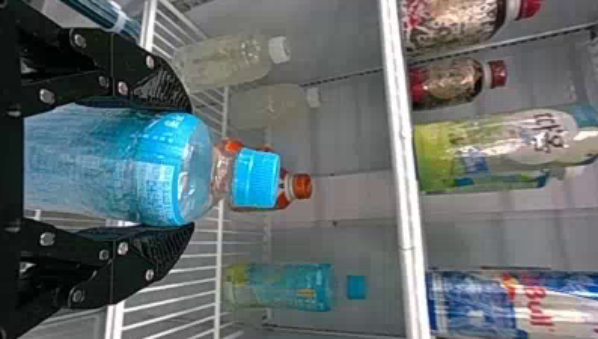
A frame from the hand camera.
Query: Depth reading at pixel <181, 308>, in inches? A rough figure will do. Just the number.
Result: 16
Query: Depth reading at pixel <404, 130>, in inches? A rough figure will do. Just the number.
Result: 10
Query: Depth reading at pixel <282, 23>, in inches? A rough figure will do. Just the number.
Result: 19
